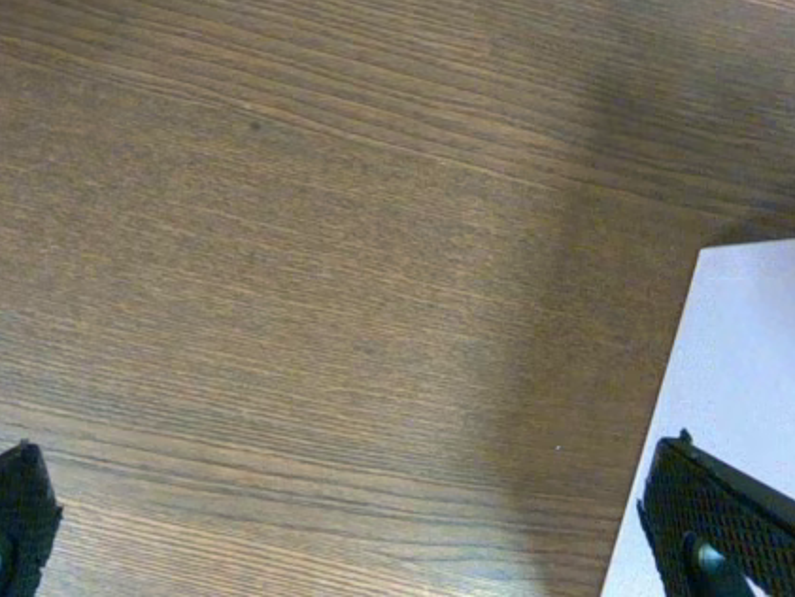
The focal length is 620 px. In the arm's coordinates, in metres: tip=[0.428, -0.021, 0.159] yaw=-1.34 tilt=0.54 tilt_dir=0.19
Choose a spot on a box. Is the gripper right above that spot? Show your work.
Box: at (782, 293)
Where the gripper would land: (343, 368)
Error right in the image ≈ 0.150 m
Error up in the image ≈ 0.031 m
Image right, in the arm's axes = (cos(yaw), sin(yaw)) = (cos(-1.34), sin(-1.34)) = (0.229, -0.973)
Image up, in the arm's axes = (-sin(yaw), cos(yaw)) = (0.973, 0.229)
Move = error right * image right + error up * image up = 0.150 * (0.229, -0.973) + 0.031 * (0.973, 0.229) = (0.065, -0.139) m
Goal = tip + move = (0.428, -0.021) + (0.065, -0.139) = (0.493, -0.160) m
Length of the move = sqrt(0.065^2 + (-0.139)^2) = 0.153 m
Lined up (within 0.02 m)? 0.153 >= 0.02, so no
